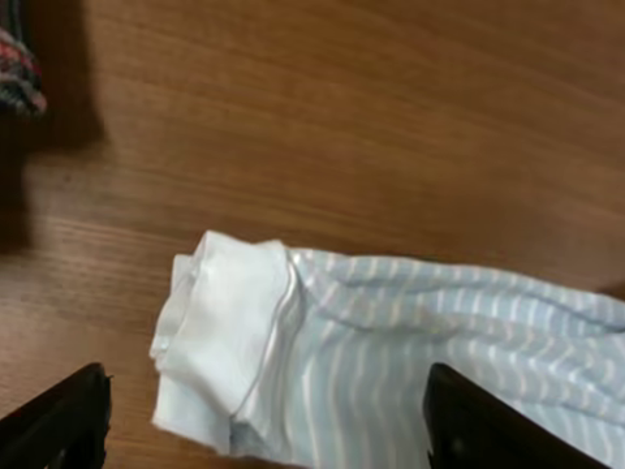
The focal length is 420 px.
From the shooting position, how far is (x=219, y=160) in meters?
0.19

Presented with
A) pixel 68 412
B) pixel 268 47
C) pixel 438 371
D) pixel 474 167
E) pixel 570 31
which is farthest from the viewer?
pixel 570 31

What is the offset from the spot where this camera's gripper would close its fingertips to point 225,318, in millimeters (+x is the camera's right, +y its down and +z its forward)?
(-21, -4, 56)

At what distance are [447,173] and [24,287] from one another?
0.653 feet

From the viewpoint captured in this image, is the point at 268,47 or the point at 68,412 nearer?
the point at 68,412

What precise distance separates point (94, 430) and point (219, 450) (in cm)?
8.8

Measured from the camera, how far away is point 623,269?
0.24 metres

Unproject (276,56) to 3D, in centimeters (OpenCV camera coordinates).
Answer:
(-1.8, -8.7, 20.5)

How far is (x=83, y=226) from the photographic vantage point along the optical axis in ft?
0.54

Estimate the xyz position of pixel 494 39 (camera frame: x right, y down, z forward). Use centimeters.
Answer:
(10.2, -11.0, 24.8)

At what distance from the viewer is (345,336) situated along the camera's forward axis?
18.9 centimetres

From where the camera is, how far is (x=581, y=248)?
9.35 inches

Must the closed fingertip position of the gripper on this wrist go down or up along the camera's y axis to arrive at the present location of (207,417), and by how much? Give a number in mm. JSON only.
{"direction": "down", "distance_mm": 35}

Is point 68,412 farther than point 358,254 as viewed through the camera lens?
No

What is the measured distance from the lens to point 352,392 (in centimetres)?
18.5

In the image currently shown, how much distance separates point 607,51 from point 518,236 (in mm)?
140

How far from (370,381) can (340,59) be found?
0.16m

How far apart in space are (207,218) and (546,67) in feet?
0.70

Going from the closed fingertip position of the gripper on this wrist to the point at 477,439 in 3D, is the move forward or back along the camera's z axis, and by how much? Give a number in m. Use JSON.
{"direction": "back", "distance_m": 0.019}

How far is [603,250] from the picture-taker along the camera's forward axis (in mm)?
242

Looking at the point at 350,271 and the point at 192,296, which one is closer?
the point at 192,296

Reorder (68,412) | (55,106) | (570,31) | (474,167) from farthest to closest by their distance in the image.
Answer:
1. (570,31)
2. (474,167)
3. (55,106)
4. (68,412)

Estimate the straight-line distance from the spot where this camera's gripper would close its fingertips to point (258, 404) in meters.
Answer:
0.06

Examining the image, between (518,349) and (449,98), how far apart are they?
0.13 meters

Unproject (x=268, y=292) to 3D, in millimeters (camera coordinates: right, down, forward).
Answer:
(-17, 22, 157)

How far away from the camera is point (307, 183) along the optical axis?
198 millimetres

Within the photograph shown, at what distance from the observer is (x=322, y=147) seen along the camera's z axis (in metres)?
0.20
